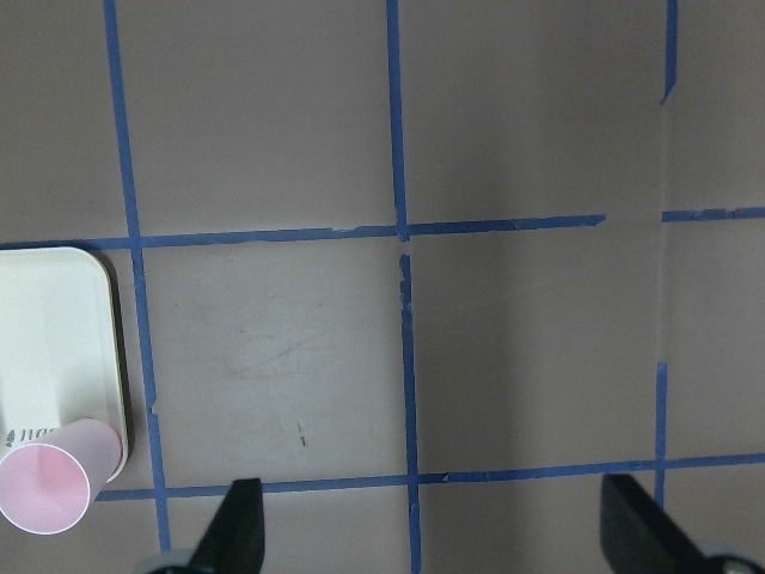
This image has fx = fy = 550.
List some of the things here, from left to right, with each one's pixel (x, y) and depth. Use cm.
- pink cup: [48, 483], 47.9 cm
- white plastic tray: [60, 365], 50.9 cm

